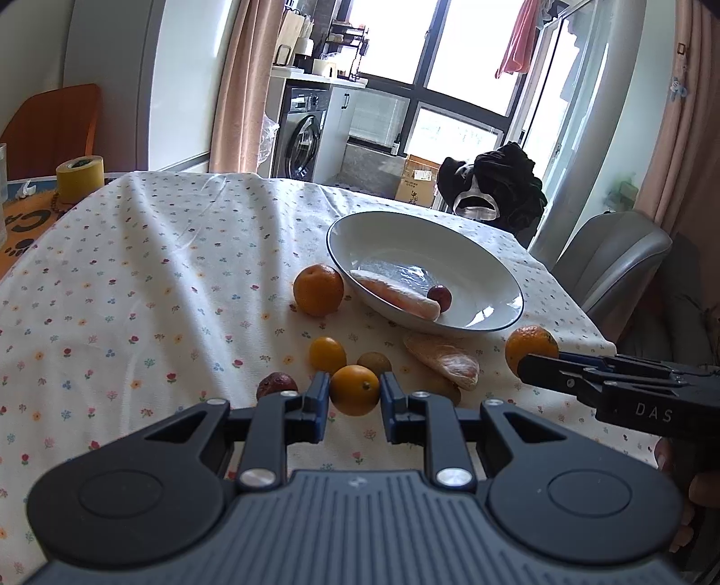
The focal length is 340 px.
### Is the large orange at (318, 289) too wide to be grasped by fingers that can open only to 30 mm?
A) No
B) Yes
B

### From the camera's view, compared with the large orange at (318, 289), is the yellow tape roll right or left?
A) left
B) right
A

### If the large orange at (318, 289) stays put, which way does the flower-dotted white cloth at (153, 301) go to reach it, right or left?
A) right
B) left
A

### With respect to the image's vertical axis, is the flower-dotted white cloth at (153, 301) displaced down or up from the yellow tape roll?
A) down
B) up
A

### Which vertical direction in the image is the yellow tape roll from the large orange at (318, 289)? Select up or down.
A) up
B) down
A

